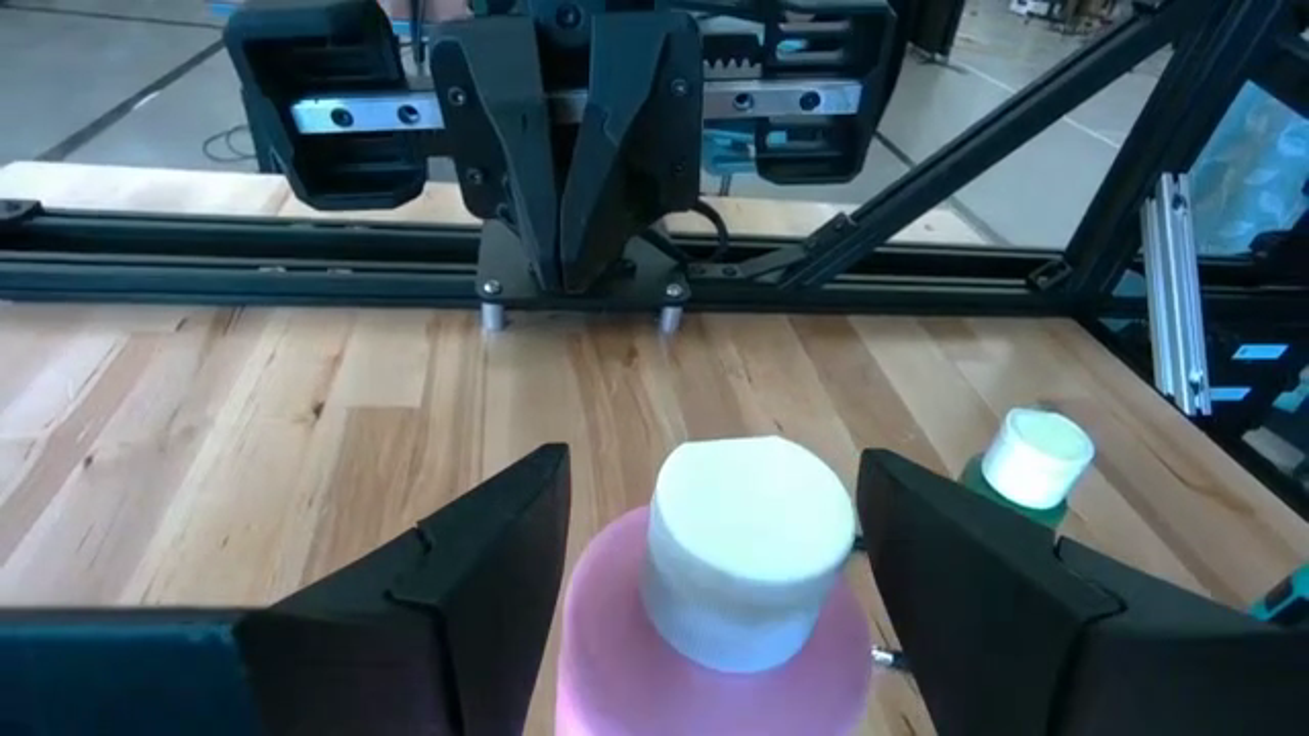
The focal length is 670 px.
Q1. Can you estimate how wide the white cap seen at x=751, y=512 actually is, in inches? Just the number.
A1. 1.0

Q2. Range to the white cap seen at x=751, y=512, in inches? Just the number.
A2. 3.4

